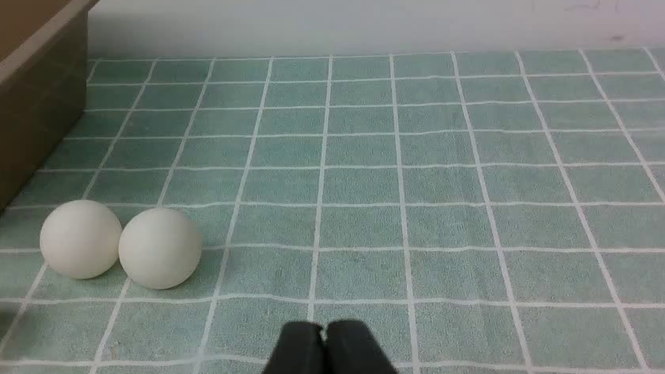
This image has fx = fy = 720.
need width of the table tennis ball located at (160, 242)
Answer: Around 3.9 cm.
